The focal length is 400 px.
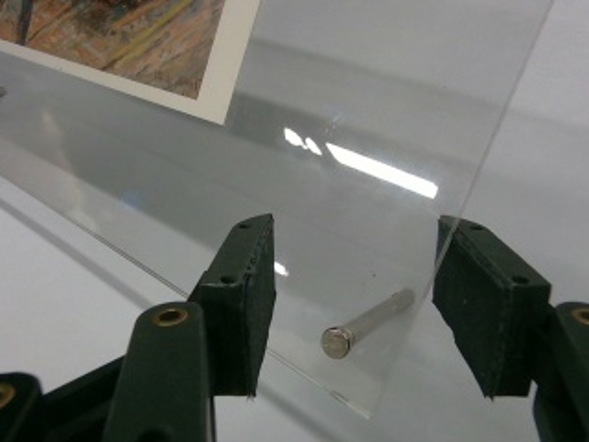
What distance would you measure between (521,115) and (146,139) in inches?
8.23

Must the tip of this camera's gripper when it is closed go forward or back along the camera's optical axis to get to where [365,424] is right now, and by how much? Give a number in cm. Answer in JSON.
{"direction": "forward", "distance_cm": 2.2}

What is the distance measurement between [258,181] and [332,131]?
0.160 ft

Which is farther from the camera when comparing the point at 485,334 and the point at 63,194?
the point at 63,194

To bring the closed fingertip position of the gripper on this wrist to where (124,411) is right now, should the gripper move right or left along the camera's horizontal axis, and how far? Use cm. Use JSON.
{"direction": "left", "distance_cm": 3.8}

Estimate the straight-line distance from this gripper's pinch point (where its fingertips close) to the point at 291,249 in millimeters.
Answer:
74

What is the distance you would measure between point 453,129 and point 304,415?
152 millimetres

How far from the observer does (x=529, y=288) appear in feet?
0.225

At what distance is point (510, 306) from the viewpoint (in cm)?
7.0

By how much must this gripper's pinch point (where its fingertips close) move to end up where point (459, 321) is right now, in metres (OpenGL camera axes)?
(0.021, -0.017, 0.022)

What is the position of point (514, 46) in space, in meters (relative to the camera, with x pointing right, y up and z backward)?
(0.130, 0.103, -0.226)

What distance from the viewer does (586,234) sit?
0.156m

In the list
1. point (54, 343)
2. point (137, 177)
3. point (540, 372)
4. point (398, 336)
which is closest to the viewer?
point (540, 372)

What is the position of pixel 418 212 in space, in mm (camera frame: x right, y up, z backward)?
(57, 4, -179)

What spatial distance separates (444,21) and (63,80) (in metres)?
0.263

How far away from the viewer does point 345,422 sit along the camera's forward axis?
5.32 inches

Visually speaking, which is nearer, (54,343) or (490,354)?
(490,354)

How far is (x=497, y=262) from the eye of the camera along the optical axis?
0.255ft

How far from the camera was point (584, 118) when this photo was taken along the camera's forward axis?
190 millimetres

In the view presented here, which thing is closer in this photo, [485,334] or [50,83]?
[485,334]

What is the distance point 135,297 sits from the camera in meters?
0.179

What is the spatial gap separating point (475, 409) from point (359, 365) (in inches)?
1.63

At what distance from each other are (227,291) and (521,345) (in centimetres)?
5.5

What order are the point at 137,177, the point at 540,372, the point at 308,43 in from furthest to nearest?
the point at 308,43 → the point at 137,177 → the point at 540,372

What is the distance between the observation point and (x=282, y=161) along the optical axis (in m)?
0.214

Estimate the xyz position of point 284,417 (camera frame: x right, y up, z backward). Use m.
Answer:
(-0.003, -0.068, -0.140)

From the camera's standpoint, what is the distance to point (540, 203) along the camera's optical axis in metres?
0.169
